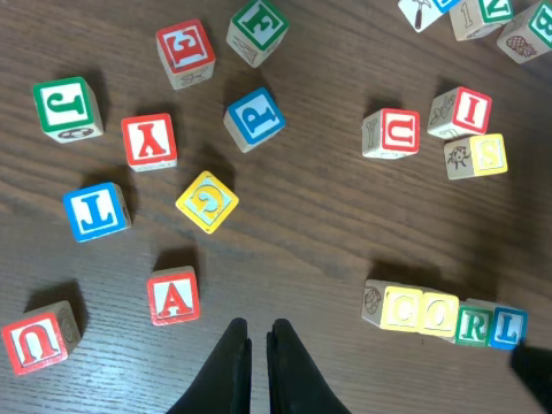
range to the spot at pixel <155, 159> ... 9.0 inches.
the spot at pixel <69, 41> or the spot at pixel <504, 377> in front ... The spot at pixel <69, 41>.
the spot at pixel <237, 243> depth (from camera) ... 10.6 inches.
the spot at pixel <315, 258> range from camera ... 11.2 inches.
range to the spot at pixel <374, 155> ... 11.3 inches.
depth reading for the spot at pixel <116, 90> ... 9.9 inches.
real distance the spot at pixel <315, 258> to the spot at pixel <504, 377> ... 7.8 inches.
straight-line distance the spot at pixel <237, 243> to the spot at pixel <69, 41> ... 7.1 inches.
